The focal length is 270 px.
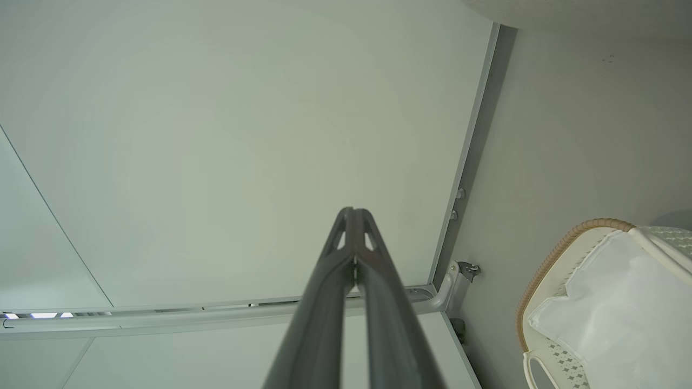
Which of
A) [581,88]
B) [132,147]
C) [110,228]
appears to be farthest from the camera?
[110,228]

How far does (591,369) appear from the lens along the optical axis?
39.6cm

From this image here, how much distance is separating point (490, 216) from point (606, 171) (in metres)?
0.341

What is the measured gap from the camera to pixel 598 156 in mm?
455

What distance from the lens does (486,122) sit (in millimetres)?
761

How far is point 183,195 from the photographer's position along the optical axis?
0.740 m

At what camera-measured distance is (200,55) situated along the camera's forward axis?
585mm

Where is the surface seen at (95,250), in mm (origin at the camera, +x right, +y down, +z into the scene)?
(-779, 180, 799)

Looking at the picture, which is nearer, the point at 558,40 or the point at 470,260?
the point at 558,40

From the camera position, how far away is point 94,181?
690 mm

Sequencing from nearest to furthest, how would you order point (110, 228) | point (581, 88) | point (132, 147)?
point (581, 88)
point (132, 147)
point (110, 228)

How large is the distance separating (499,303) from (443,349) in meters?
0.220

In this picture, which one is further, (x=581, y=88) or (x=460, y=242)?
(x=460, y=242)

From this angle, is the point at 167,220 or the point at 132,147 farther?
the point at 167,220

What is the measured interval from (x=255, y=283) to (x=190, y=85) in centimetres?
66.5

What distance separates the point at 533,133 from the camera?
1.961 feet

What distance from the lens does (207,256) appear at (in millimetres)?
858

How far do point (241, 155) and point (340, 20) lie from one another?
0.406 m

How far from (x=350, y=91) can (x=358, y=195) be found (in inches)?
11.81

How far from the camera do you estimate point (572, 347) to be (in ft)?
1.388

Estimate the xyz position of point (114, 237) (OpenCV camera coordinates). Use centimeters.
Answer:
(-70.4, 13.7, 78.6)

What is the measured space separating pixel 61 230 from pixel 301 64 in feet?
2.710

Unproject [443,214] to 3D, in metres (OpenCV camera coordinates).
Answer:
(0.321, 0.072, 0.874)
